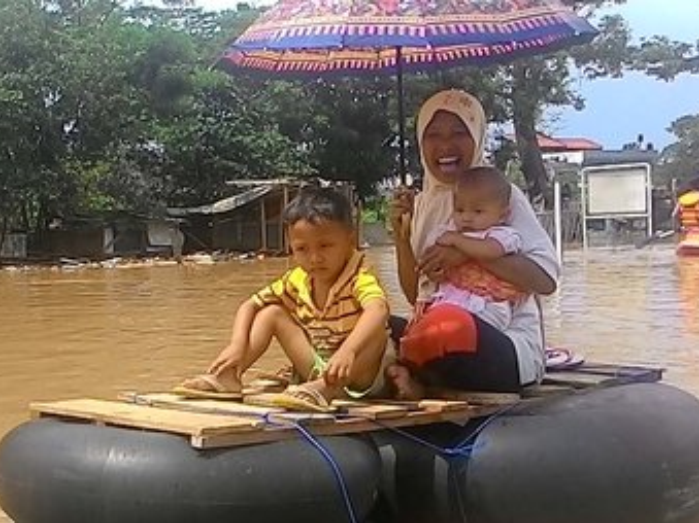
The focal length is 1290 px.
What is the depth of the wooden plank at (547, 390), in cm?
439.1
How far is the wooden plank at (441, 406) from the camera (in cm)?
409.4
